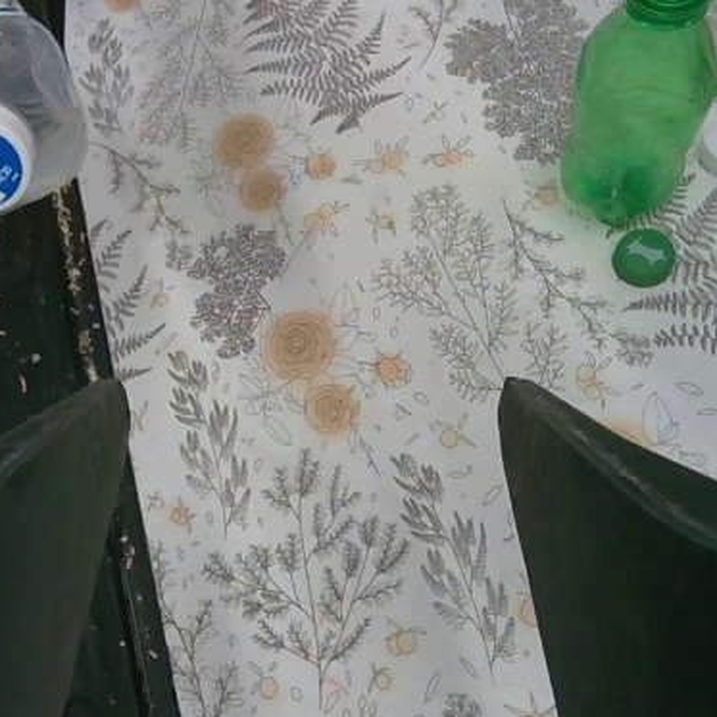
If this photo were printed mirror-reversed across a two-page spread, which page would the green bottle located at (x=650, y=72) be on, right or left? Left.
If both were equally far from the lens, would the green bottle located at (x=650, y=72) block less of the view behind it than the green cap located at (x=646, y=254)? No.
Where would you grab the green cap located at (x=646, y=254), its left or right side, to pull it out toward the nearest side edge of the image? Right.
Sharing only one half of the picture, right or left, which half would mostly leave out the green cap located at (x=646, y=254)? Left.
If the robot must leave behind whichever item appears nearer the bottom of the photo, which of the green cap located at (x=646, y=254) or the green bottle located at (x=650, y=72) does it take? The green bottle.
